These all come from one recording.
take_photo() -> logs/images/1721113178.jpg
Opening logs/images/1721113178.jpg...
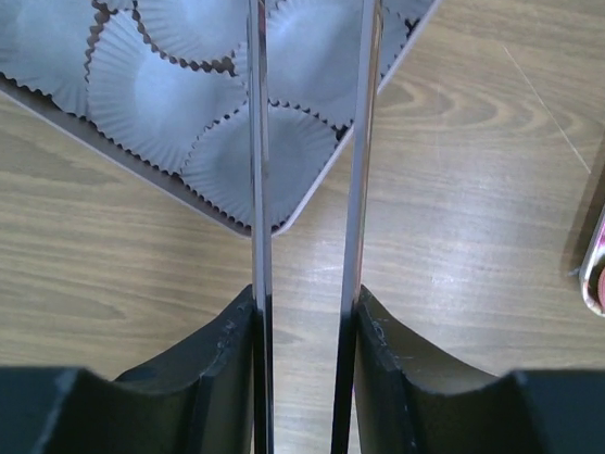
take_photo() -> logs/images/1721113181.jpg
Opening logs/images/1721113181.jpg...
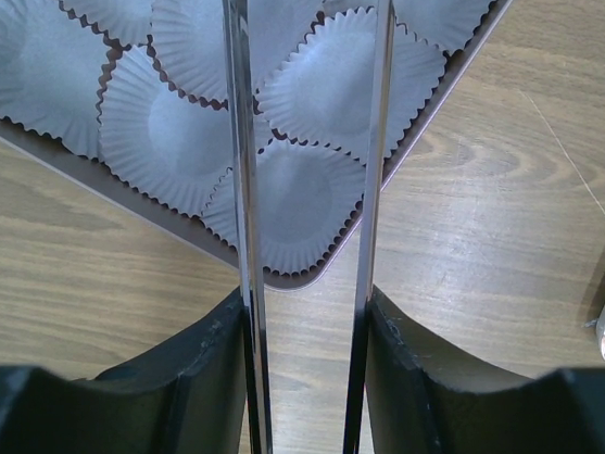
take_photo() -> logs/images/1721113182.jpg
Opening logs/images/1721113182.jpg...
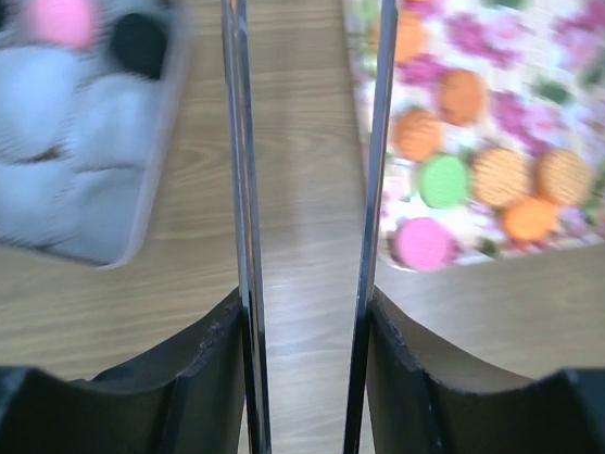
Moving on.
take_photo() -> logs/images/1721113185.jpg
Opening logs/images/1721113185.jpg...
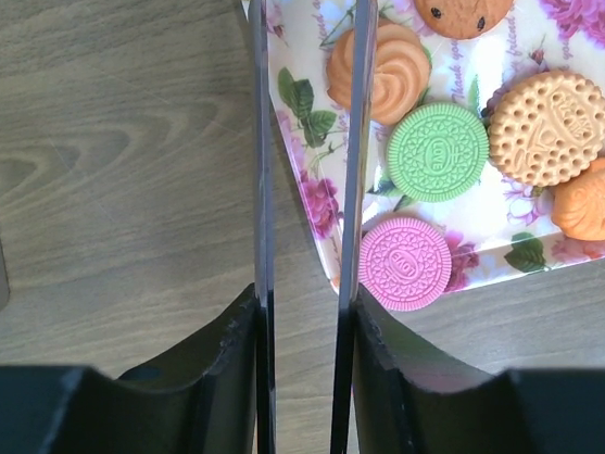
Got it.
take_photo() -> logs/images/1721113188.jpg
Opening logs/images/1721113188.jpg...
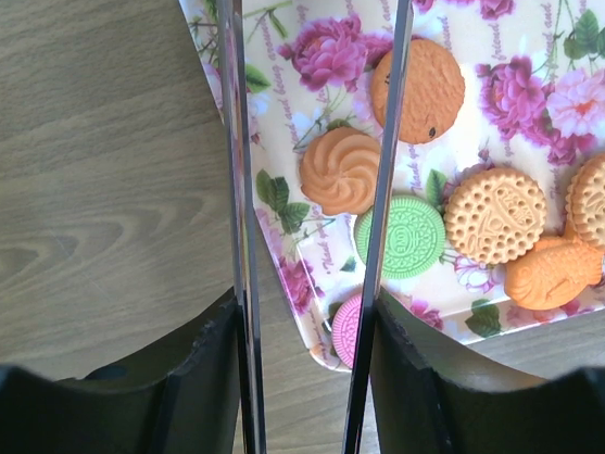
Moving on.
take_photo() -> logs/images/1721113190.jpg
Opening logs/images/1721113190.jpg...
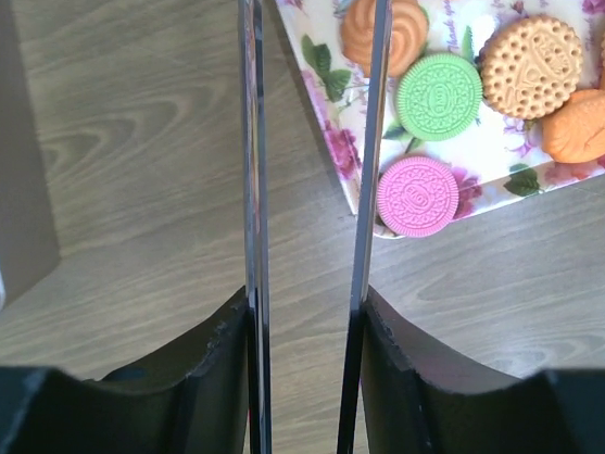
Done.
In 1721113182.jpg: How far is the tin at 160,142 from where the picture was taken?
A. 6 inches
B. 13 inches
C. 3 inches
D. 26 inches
B
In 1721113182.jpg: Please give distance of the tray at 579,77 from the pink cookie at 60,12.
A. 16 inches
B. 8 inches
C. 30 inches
A
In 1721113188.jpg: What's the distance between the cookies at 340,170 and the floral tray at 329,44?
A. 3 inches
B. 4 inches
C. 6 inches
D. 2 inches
D
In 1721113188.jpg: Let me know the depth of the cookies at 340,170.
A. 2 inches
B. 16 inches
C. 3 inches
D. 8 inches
D
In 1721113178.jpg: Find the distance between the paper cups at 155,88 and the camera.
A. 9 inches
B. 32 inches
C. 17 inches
A
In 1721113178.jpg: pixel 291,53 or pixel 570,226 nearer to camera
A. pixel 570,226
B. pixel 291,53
B
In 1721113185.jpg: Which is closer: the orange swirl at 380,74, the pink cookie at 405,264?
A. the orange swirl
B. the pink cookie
A
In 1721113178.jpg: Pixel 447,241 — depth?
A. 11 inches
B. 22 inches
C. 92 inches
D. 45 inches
A
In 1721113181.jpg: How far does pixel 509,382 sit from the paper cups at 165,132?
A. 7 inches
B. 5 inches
A
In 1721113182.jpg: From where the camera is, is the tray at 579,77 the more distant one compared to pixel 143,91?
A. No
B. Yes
B
